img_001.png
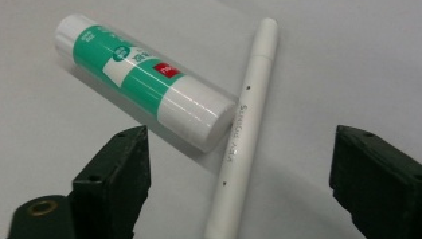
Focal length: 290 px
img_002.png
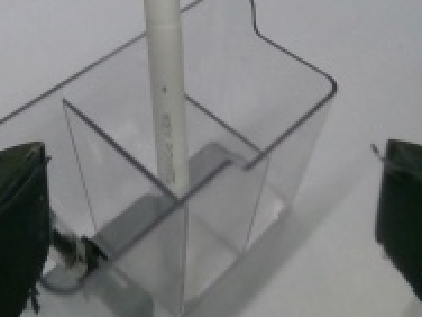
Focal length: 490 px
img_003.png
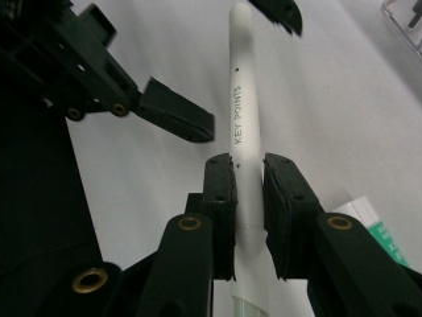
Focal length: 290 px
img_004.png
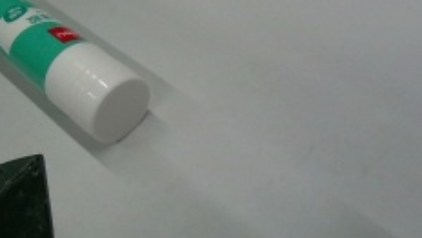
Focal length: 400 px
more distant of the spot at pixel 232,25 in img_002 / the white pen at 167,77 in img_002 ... spot at pixel 232,25 in img_002
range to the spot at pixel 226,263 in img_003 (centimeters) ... 7
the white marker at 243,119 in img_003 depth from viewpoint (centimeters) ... 10
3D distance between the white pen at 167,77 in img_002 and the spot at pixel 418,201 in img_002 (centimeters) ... 11
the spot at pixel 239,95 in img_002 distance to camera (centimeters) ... 23
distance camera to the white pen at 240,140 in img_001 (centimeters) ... 13
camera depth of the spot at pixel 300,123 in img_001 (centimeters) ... 14
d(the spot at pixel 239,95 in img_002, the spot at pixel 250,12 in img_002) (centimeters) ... 4
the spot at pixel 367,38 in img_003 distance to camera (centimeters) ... 19
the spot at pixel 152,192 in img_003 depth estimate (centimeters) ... 19
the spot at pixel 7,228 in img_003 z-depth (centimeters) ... 22
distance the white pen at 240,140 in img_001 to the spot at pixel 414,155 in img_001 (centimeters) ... 8
